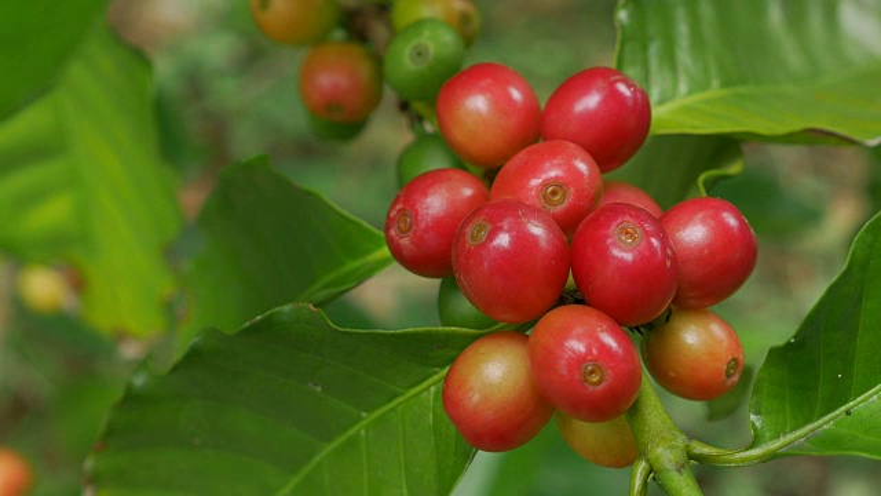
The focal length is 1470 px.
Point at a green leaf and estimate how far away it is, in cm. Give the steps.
Pixel: (273, 248)
Edges: (187, 270), (375, 229)
Size in the image = √((375 - 187)² + (270 - 229)²) = 192 px
Real size ≈ 2.8 cm
Distance from the camera = focal length · real size / size in the image = 1470 · 2.8 / 192 = 21.4 cm
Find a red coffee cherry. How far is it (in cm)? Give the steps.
Pixel: (511, 261)
Edges: (483, 204), (537, 317)
Size in the image = √((537 - 483)² + (317 - 204)²) = 125 px
Real size ≈ 1.5 cm
Distance from the camera = focal length · real size / size in the image = 1470 · 1.5 / 125 = 17.6 cm
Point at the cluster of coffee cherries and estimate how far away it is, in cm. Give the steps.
Pixel: (567, 262)
Edges: (476, 66), (633, 458)
Size in the image = √((633 - 476)² + (458 - 66)²) = 422 px
Real size ≈ 5.1 cm
Distance from the camera = focal length · real size / size in the image = 1470 · 5.1 / 422 = 17.8 cm
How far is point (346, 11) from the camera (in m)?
0.240
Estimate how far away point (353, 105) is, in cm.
23.4
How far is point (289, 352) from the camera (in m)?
0.189
